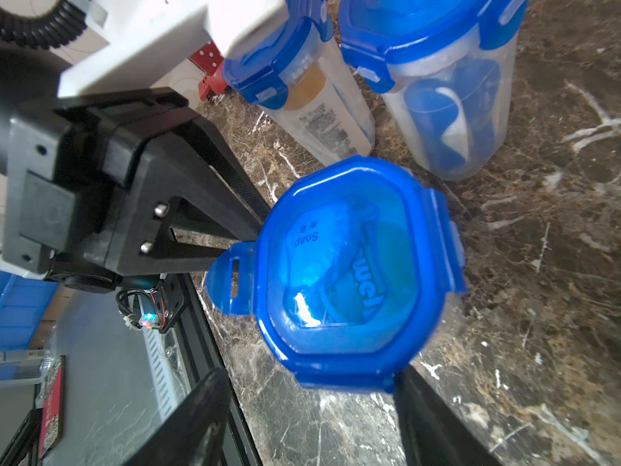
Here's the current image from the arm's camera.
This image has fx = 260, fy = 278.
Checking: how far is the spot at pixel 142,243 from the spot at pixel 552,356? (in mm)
247 millimetres.
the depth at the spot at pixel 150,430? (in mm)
362 millimetres.
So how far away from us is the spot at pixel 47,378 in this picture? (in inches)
23.2 inches.
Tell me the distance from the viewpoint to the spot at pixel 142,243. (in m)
0.120 metres.
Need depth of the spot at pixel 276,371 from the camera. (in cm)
27.8 centimetres.
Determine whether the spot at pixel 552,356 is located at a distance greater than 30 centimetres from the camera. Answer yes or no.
No.
